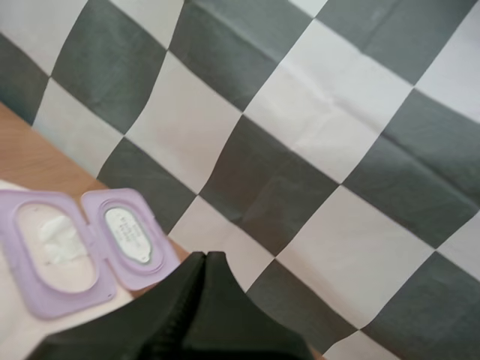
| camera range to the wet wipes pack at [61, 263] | 22.2 cm. |
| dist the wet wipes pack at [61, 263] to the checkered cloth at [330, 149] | 31.0 cm. |
